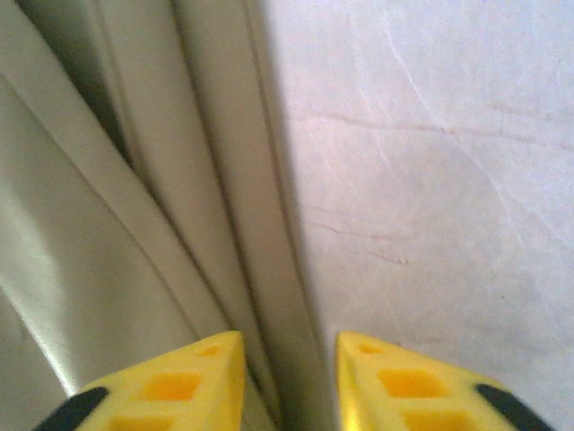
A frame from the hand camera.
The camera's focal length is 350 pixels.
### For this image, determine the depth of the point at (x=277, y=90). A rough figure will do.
approx. 0.11 m

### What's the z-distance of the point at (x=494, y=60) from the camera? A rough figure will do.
approx. 0.08 m

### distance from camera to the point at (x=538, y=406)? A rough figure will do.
approx. 0.09 m

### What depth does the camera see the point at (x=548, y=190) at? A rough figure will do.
approx. 0.08 m

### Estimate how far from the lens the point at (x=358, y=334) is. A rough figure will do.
approx. 0.09 m

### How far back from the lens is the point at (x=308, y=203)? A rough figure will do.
approx. 0.11 m

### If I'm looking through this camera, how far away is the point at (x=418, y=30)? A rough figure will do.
approx. 0.09 m

